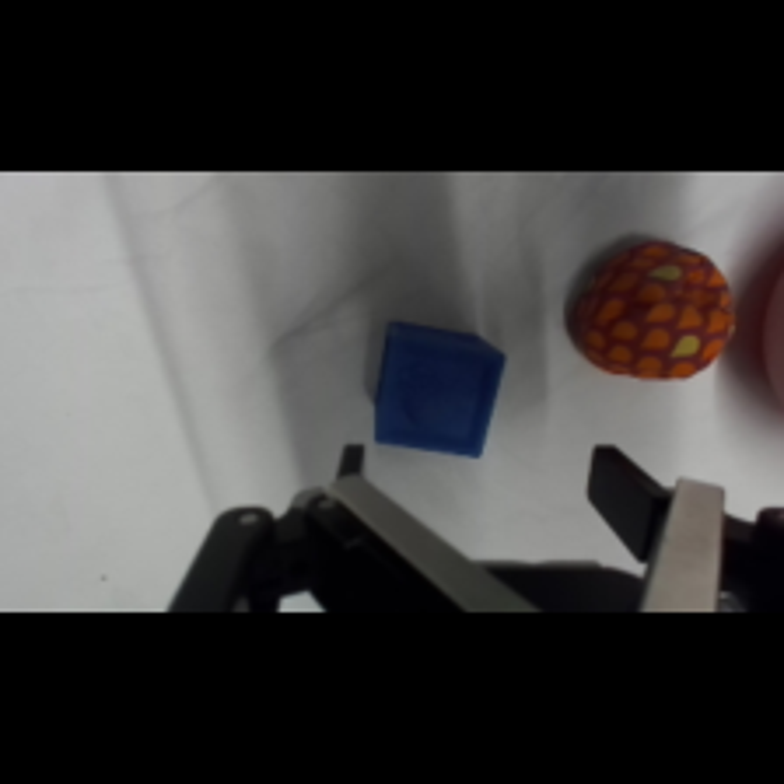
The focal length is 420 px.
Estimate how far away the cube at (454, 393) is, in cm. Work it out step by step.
Actual size ≈ 5.7 cm
Opposite edges: (381, 381), (495, 400)
Size in pixels = √((495 - 381)² + (400 - 381)²) = 116 px
Depth = focal length × actual size / size in pixels = 420 × 5.7 / 116 = 20.6 cm
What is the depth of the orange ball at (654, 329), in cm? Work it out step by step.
Actual size ≈ 6.9 cm
Opposite edges: (654, 243), (654, 376)
Size in pixels = 376 - 243 = 133 px
Depth = focal length × actual size / size in pixels = 420 × 6.9 / 133 = 21.8 cm
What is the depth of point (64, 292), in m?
0.238
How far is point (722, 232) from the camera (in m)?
0.239
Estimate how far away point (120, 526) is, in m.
0.281
